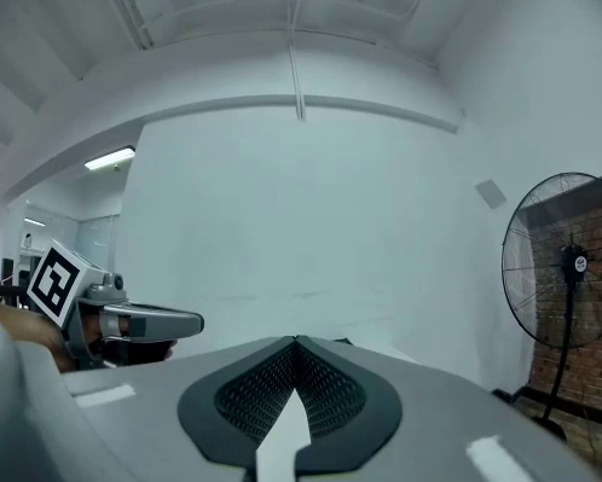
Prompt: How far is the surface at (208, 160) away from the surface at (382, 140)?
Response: Roughly 0.993 m

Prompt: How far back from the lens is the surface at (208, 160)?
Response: Roughly 0.853 m

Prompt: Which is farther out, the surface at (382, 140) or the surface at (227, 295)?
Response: The surface at (382, 140)

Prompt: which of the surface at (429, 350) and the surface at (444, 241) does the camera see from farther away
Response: The surface at (444, 241)

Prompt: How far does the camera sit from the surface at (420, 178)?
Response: Roughly 0.954 m

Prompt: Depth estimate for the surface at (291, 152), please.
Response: Roughly 0.899 m

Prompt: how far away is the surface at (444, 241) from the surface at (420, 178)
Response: Roughly 0.392 m

